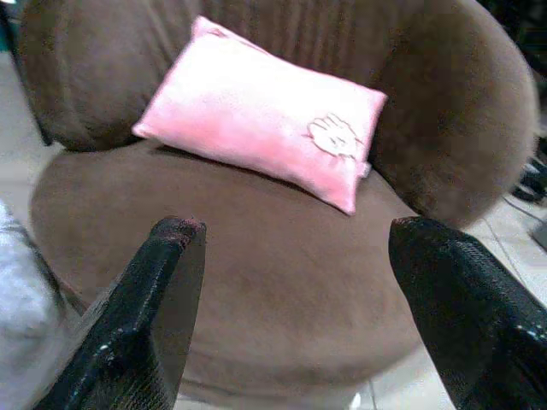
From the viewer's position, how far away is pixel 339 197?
0.548 meters

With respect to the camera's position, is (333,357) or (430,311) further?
(333,357)

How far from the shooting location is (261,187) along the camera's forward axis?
56.6cm

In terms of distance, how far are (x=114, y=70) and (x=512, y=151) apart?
2.098 ft

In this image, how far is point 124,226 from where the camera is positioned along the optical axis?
1.570 feet

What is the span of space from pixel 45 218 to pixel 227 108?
1.014ft

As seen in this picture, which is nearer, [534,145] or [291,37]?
[534,145]

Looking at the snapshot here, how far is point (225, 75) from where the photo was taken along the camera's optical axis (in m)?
0.569

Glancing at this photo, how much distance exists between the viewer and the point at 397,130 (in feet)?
2.164

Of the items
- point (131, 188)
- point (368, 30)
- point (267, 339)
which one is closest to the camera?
point (267, 339)

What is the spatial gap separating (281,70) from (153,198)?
11.92 inches

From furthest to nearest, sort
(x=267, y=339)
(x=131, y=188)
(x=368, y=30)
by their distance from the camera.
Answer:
(x=368, y=30)
(x=131, y=188)
(x=267, y=339)

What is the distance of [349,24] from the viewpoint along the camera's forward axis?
66.9 cm

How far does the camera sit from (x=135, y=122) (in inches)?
25.15

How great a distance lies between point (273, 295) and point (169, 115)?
0.323m

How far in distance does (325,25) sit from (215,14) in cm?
21.1

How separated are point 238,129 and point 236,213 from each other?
13.3cm

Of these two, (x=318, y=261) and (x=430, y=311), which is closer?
(x=430, y=311)

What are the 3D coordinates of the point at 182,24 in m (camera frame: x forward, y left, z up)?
(0.645, 0.167, 0.327)

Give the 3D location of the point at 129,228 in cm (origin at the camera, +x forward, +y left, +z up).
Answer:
(47.6, 19.6, -3.8)

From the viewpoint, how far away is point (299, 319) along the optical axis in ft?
1.430

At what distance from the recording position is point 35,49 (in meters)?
0.523

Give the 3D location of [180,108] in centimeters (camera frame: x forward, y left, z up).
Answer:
(55.0, 14.5, 14.5)
